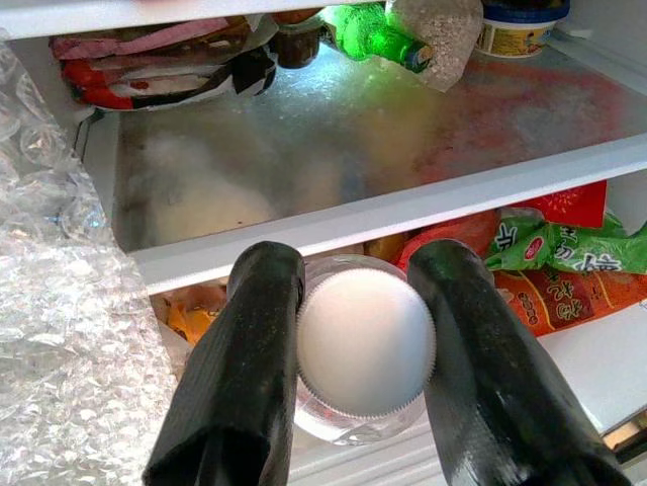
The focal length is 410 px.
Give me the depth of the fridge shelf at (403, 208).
About 0.285 m
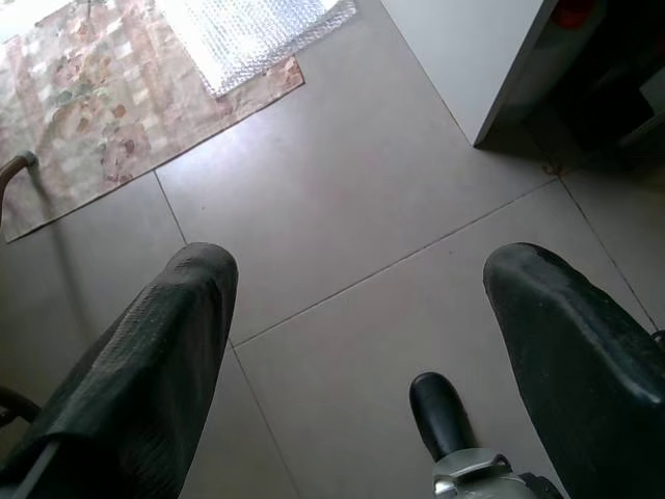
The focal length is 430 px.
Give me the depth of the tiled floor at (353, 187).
About 0.694 m
